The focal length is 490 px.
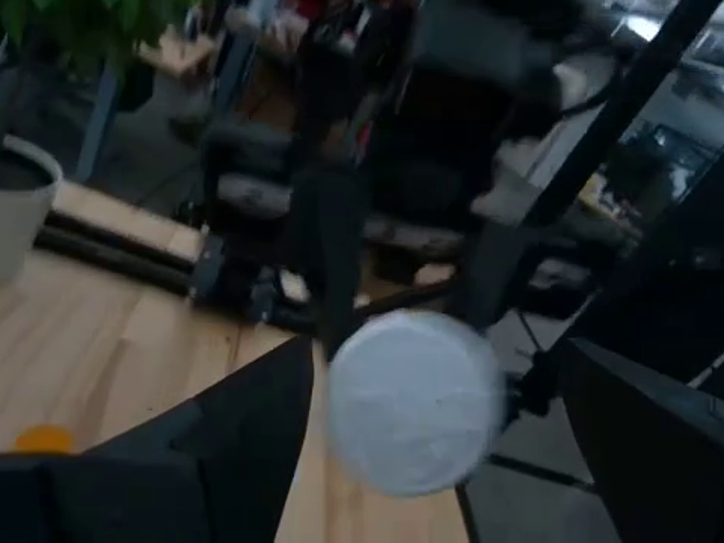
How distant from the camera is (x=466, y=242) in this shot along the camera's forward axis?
23.0 cm

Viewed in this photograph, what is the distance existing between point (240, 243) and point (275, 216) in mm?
23

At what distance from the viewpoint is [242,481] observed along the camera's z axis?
69 mm

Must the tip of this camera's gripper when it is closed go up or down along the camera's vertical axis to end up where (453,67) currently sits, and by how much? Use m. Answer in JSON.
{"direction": "up", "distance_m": 0.101}

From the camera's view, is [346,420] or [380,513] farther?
[380,513]

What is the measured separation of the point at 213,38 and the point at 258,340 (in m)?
2.199

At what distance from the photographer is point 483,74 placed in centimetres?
19.4

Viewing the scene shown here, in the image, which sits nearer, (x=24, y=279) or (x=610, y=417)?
(x=610, y=417)

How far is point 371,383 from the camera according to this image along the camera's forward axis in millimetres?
119

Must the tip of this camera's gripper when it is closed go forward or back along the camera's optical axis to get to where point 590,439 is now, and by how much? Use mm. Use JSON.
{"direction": "back", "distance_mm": 19}

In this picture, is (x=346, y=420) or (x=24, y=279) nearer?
(x=346, y=420)

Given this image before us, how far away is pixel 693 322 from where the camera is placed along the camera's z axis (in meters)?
0.757

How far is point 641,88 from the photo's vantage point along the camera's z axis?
647mm

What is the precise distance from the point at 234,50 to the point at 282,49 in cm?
21.9

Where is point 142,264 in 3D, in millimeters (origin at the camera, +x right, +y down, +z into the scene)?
(-320, -10, 737)

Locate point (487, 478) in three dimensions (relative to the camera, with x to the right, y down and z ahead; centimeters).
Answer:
(56.1, 92.2, 212.1)

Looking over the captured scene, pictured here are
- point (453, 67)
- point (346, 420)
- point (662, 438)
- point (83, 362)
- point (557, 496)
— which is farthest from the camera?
point (557, 496)

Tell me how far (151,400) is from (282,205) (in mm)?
439

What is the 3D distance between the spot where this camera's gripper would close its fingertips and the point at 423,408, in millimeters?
15

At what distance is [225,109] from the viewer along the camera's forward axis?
2.439 metres

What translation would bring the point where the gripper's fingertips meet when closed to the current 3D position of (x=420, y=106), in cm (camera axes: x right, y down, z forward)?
(0.7, -9.1, 9.9)

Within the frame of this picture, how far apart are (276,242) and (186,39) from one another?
239.6cm

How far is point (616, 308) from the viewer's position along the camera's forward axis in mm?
857

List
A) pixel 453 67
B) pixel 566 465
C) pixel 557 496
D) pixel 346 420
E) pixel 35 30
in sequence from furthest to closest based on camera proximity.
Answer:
pixel 566 465, pixel 557 496, pixel 35 30, pixel 453 67, pixel 346 420

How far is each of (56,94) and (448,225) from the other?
3049mm

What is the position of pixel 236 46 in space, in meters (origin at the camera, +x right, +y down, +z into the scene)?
(-0.553, -0.998, 2.203)

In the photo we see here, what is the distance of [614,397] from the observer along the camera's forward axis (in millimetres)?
81
